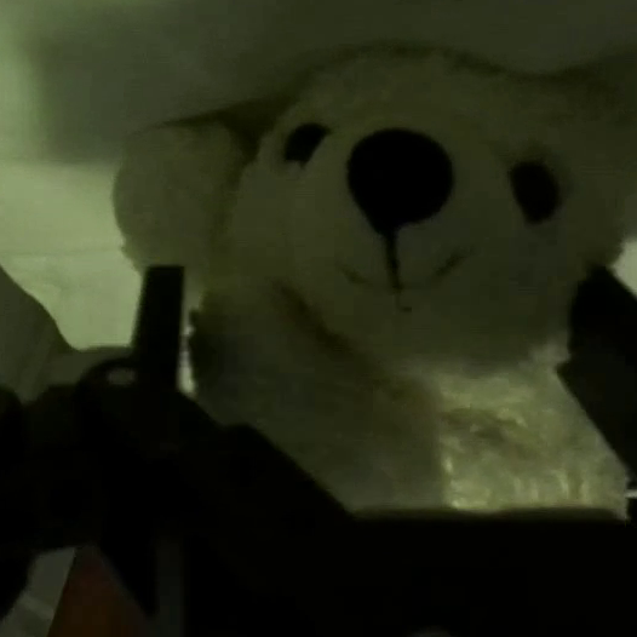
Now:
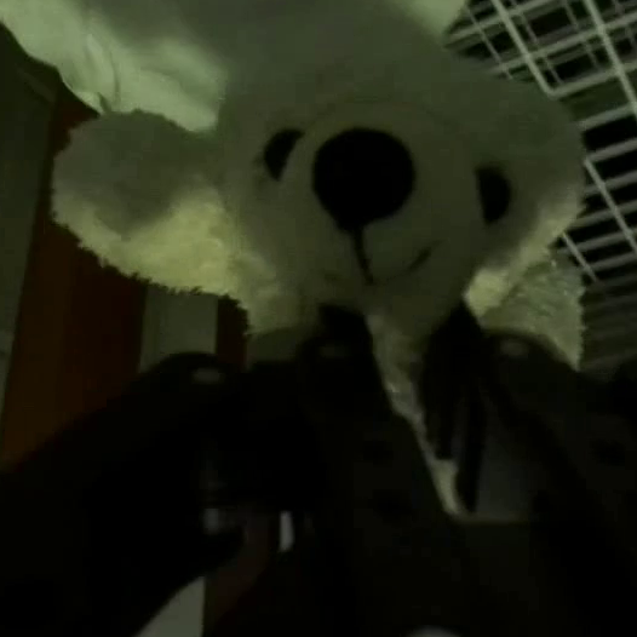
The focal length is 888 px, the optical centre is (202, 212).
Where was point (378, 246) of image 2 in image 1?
moved
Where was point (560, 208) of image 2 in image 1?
moved
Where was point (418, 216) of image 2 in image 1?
moved
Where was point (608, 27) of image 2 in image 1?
out of view
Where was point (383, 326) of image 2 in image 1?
on the gripper
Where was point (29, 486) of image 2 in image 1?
on the gripper
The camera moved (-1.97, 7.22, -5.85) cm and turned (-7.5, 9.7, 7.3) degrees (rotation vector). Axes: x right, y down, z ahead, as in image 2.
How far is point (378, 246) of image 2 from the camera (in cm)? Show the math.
Same point in image 1: it moved, so can't triangulate
Depth by eye ≈ 14.8 cm
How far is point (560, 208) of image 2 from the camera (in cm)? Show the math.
Same point in image 1: it moved, so can't triangulate
Depth by eye ≈ 15.2 cm
